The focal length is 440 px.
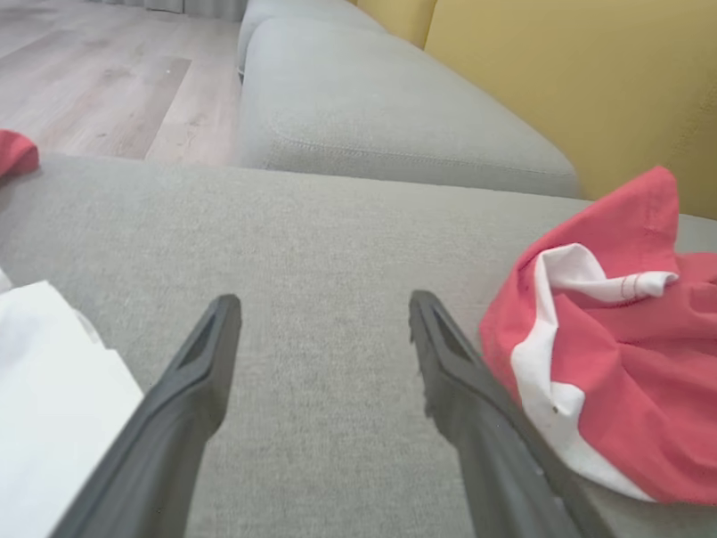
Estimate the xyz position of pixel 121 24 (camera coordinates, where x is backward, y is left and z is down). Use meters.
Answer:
(-2.536, 1.462, -1.518)

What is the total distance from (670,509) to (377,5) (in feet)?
7.739

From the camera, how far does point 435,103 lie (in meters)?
0.801

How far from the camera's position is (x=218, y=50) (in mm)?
2412

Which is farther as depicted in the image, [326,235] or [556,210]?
[556,210]

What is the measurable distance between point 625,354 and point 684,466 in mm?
54

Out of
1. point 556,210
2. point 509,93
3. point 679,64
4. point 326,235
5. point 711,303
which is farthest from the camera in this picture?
point 509,93

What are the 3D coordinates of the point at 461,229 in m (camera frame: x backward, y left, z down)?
(-0.383, -0.088, -0.034)

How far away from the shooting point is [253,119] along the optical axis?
71.5 cm

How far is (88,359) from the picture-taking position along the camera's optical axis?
18.9 centimetres

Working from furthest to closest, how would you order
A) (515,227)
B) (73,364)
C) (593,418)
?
(515,227) > (593,418) > (73,364)

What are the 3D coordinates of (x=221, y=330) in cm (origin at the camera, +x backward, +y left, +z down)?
(-9.0, 2.9, 1.3)

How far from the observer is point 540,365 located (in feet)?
0.678

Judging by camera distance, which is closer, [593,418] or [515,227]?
[593,418]

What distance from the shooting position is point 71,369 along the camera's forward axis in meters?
0.184

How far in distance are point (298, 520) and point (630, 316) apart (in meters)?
0.193

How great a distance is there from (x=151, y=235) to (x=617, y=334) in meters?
0.285

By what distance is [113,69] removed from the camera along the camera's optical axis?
5.873 feet

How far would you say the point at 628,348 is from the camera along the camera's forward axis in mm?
227

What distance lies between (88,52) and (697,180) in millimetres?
2356

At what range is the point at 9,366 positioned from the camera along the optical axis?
0.178m

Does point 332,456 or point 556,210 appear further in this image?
point 556,210

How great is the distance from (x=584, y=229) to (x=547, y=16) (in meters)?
0.919
